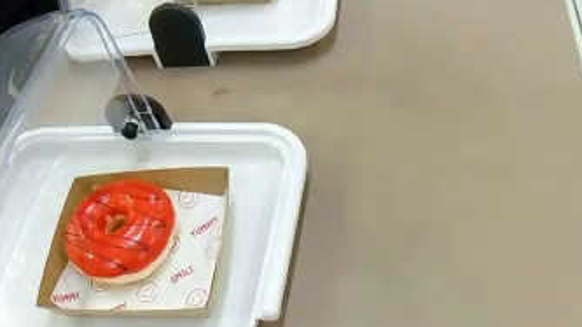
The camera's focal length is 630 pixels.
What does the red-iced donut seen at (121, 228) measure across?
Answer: Approx. 8.7 cm
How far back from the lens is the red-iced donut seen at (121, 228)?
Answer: Approx. 50.0 cm
